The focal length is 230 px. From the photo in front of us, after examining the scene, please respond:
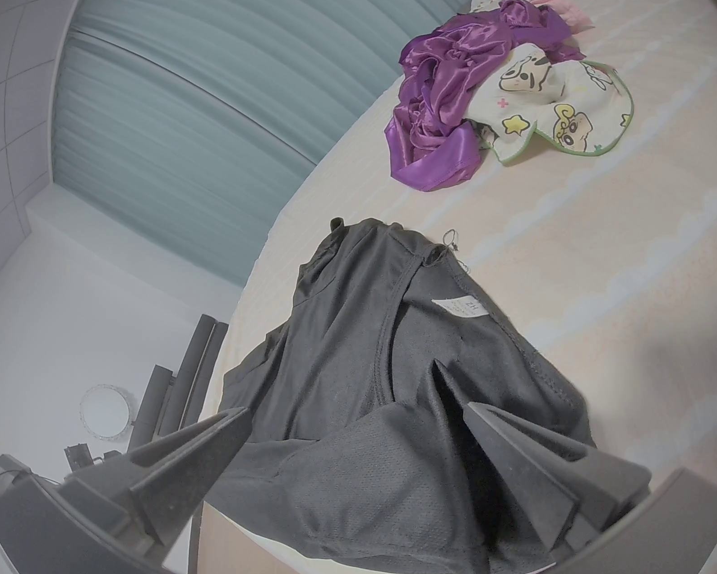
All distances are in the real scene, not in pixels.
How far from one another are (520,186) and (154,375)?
2.443m

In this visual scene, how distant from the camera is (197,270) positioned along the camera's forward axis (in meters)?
2.182

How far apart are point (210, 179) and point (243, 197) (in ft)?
1.004

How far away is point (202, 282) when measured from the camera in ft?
7.151

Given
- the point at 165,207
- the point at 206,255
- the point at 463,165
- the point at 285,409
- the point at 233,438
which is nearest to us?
the point at 233,438

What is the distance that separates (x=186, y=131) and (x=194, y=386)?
2.039 meters

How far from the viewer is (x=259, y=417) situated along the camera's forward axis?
0.288 meters

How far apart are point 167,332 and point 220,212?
4.041ft

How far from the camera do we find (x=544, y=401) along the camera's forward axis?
0.280 feet

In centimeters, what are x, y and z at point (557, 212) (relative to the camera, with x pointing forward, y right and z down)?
(12.5, 13.4, -5.0)

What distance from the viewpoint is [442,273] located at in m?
0.175

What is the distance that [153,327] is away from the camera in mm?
1708

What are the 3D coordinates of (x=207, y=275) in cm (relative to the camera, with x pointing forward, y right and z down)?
(224.8, -162.8, -13.5)

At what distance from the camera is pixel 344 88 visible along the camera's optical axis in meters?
1.136

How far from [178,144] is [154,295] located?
1400 mm

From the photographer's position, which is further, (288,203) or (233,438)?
(288,203)

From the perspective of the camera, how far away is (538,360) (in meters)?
0.101

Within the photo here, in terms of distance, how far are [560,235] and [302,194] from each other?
106.9 cm

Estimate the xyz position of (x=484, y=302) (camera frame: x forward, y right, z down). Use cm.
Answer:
(13.6, 7.9, 0.9)

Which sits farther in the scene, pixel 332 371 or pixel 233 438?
pixel 332 371

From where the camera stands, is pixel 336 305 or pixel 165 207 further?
pixel 165 207

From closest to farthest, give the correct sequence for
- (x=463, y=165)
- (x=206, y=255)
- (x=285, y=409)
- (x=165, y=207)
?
1. (x=463, y=165)
2. (x=285, y=409)
3. (x=165, y=207)
4. (x=206, y=255)

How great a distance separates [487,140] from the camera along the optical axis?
0.192 meters
